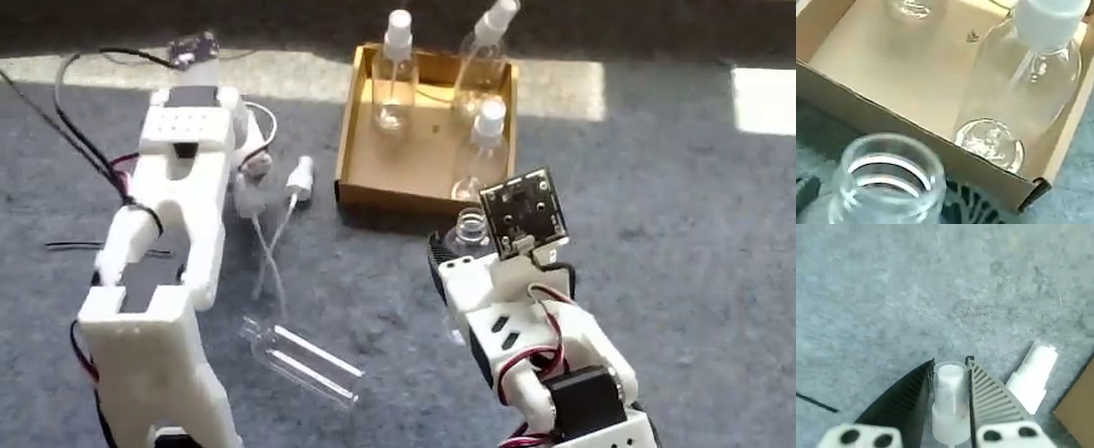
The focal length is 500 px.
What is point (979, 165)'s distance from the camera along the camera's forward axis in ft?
0.765

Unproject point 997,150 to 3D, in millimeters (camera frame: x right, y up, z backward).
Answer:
(24, -18, -238)

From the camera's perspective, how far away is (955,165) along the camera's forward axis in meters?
0.245

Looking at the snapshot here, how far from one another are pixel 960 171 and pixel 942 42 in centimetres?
9.4

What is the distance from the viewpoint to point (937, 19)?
31.4cm

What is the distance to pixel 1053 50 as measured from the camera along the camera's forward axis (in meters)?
0.181

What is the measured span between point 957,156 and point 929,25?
0.360 feet

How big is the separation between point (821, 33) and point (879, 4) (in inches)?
1.93

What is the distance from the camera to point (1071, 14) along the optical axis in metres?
0.164

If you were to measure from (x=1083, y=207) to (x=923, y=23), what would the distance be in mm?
141

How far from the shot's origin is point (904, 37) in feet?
1.006

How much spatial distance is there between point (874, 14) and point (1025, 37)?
0.157m

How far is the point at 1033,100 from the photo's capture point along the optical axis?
0.662ft

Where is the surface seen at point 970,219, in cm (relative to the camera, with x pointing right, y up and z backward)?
(0.5, -2.2, -10.5)

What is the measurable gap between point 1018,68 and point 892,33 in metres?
0.135

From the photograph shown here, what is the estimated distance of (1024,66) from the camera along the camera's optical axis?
0.621ft

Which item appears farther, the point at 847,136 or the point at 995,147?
the point at 847,136

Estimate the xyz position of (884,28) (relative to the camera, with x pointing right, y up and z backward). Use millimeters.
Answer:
(-38, 52, -308)

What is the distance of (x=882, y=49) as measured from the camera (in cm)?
29.9
